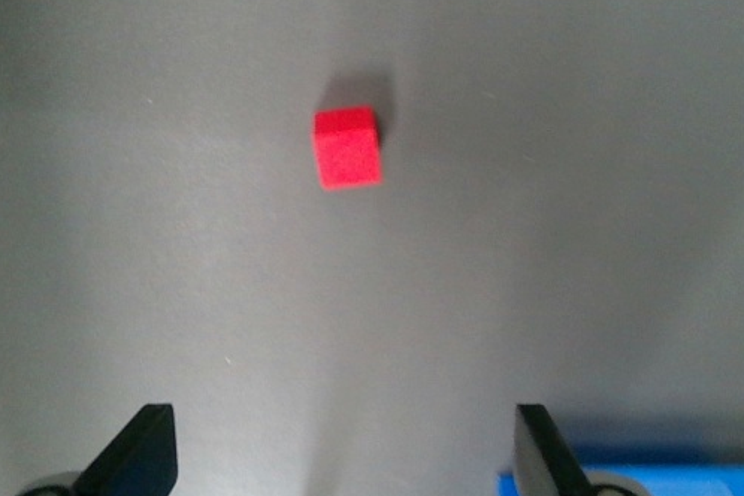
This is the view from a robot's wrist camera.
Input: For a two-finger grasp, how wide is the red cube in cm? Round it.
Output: approx. 4 cm
